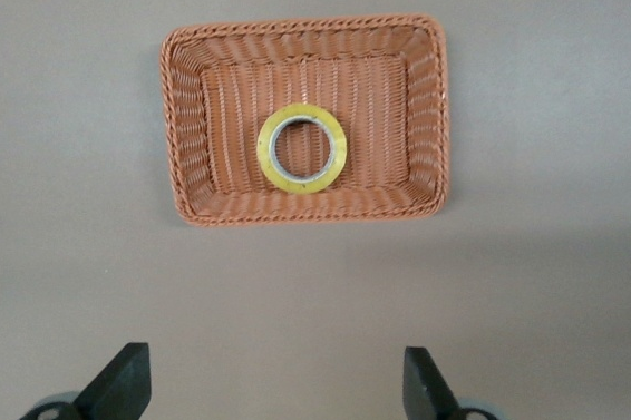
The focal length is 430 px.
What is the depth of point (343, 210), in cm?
55.8
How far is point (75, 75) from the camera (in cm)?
59.0
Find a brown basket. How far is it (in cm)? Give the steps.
Location: (374, 69)
Edge pixels: (167, 126), (447, 114)
Apparent size = sqrt((447 - 167)^2 + (126 - 114)^2) = 280 px
Actual size: about 34.5 cm
Distance from the camera = focal length * actual size / apparent size = 430 * 34.5 / 280 = 53.0 cm
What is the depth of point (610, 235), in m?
0.606
